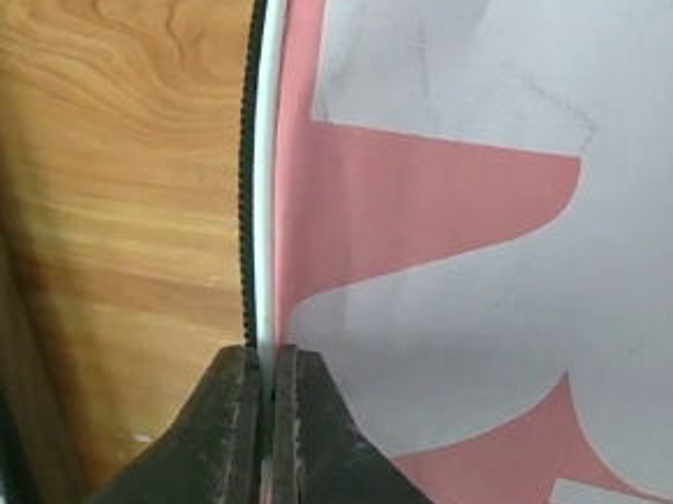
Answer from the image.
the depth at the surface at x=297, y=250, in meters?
Close to 0.15 m.
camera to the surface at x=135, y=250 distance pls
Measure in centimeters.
About 37 cm from the camera.
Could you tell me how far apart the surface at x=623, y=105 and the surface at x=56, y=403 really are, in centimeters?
Straight line: 27 cm.
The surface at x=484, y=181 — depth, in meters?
It's 0.16 m away.
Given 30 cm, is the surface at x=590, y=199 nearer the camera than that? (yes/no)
Yes
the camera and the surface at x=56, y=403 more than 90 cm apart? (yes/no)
No
